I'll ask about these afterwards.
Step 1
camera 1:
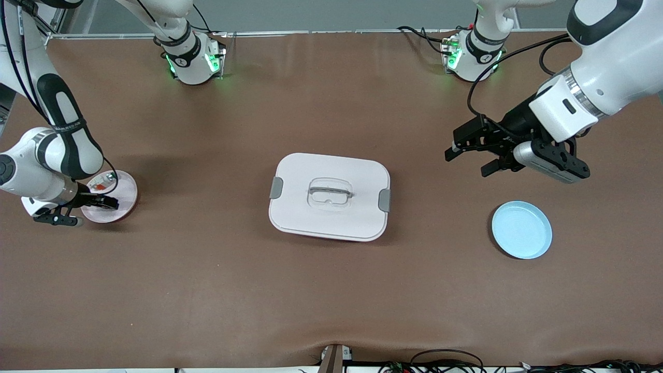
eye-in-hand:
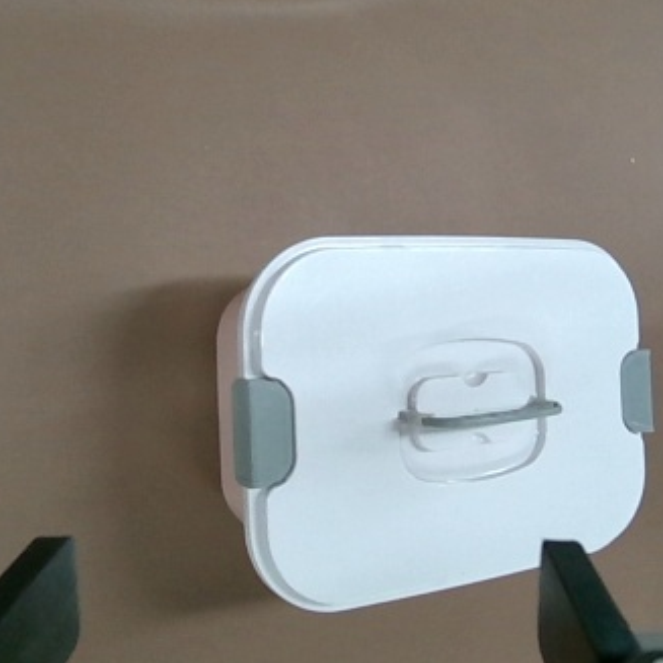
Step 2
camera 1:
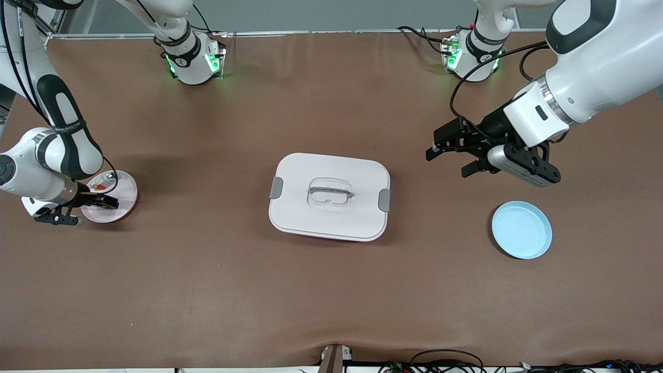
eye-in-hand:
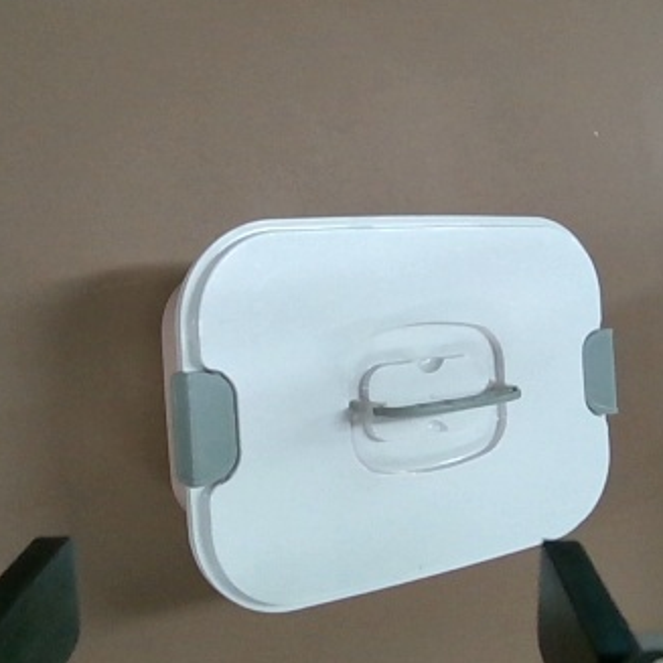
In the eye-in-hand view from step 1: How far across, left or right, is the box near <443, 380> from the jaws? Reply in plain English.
The left-right offset of the box near <443, 380> with respect to the end effector is 6.8 cm right.

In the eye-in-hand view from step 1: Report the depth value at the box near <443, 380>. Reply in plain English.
Looking through the camera, the box near <443, 380> is about 53.3 cm away.

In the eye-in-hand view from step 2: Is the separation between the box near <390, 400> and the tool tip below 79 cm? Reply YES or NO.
YES

